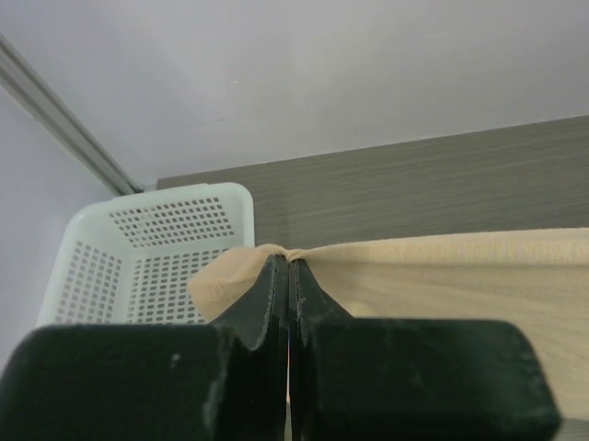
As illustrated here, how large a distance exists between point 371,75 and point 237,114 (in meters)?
0.196

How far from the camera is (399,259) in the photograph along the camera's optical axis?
14.5 centimetres

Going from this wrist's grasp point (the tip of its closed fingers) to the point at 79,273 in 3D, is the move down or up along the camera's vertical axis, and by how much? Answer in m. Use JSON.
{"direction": "down", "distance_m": 0.050}

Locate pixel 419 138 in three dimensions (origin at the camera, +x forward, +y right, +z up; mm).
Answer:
(602, 207, 141)

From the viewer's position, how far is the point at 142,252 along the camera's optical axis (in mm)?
563

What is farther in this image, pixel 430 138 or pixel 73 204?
pixel 430 138

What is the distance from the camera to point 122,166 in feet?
1.992

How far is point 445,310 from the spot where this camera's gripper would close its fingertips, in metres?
0.075

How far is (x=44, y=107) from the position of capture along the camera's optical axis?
46.2 cm

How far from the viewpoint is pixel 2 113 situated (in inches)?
16.39

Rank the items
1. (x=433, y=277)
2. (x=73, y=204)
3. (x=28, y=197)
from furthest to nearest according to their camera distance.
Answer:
(x=73, y=204)
(x=28, y=197)
(x=433, y=277)

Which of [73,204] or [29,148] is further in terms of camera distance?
[73,204]

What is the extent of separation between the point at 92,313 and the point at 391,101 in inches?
20.34

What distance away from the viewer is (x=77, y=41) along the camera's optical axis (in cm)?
41.5

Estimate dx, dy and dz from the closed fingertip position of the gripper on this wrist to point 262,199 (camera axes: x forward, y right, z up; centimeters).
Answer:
(44.4, -5.0, 5.5)

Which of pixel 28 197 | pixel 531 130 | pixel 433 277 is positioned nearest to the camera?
pixel 433 277

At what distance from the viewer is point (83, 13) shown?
388 millimetres

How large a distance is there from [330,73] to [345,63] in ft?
0.075

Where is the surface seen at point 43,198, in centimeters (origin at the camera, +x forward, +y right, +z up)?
(46.8, -32.9, 3.1)

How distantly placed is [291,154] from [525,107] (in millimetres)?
376

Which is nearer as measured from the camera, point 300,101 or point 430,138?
point 300,101

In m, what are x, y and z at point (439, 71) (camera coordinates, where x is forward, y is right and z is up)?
(0.486, 0.195, 0.206)

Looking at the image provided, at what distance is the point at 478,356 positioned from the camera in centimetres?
3.3

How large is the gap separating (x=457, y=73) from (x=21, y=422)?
570 mm

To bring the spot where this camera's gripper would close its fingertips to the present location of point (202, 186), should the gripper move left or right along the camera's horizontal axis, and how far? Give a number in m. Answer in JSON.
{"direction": "left", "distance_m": 0.120}

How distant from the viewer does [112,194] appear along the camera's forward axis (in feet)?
2.023

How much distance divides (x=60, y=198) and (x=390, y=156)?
0.501m
